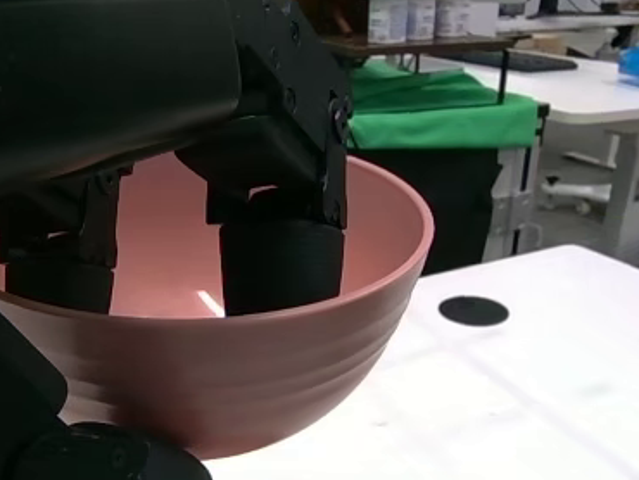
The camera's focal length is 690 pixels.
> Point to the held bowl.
(209, 378)
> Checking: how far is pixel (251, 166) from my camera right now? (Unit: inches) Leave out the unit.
4.9
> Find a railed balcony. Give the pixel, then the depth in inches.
Can't see any railed balcony
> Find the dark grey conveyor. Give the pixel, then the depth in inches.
Can't see any dark grey conveyor
